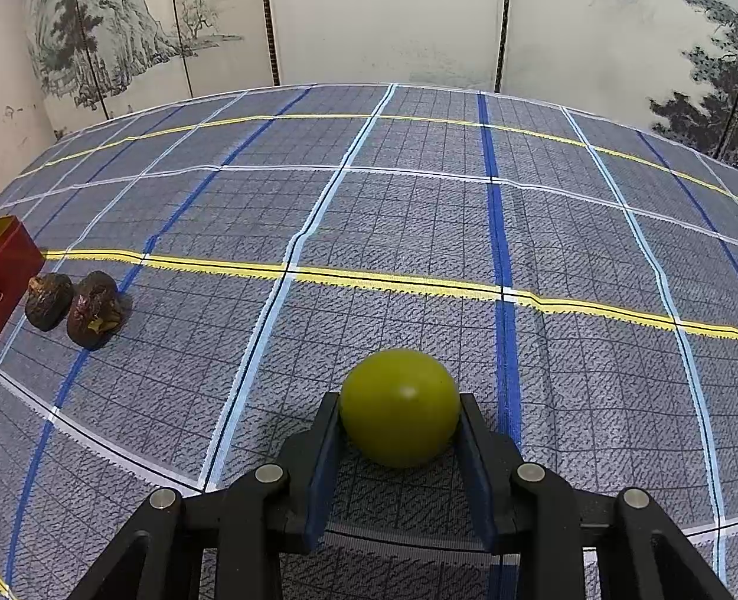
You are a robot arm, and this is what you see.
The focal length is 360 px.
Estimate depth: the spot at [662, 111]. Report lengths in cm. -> Approx. 45.4 cm.
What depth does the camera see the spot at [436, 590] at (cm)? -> Approx. 8.2 cm.
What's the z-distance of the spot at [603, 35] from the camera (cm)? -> Approx. 43.0 cm.
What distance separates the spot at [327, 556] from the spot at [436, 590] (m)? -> Approx. 0.036 m.
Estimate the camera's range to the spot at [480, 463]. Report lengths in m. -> Approx. 0.078 m.
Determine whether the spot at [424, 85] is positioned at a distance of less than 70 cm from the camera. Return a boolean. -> True
